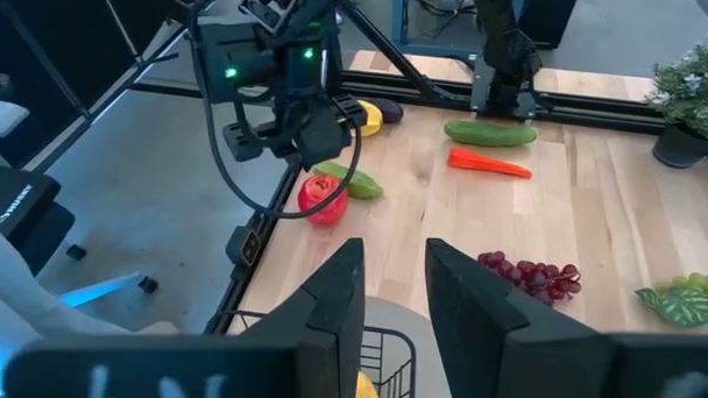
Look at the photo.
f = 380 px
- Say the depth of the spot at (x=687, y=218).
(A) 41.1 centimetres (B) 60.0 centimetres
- (B)
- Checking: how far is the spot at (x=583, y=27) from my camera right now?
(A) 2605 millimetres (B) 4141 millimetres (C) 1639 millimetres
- (A)
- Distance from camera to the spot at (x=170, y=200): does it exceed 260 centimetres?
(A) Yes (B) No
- (B)
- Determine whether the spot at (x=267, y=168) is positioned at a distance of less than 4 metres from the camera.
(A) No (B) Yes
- (B)
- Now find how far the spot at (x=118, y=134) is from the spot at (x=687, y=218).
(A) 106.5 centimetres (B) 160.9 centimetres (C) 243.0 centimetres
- (C)
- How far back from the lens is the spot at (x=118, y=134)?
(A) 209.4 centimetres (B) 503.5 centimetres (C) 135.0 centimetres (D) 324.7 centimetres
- (A)
